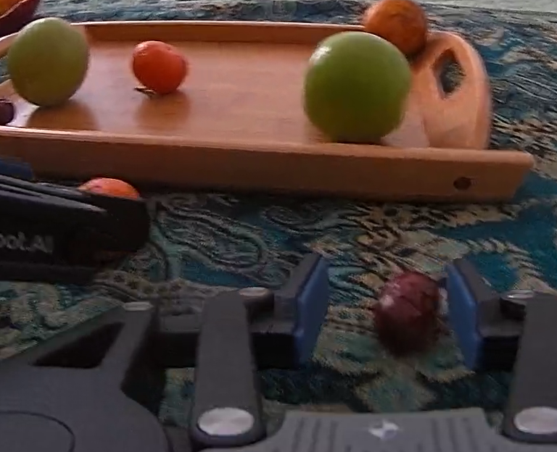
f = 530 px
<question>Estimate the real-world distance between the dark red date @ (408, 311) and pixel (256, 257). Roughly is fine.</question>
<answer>0.07 metres</answer>
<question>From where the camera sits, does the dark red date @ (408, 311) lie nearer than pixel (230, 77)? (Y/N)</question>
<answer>Y</answer>
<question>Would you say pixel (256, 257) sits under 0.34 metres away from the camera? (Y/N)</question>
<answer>Y</answer>
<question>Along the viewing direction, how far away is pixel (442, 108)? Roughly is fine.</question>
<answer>0.30 metres</answer>
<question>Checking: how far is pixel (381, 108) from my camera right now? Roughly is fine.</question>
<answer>0.26 metres</answer>
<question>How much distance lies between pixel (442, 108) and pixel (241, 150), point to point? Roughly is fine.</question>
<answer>0.13 metres</answer>
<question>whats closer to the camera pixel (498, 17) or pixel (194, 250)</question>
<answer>pixel (194, 250)</answer>
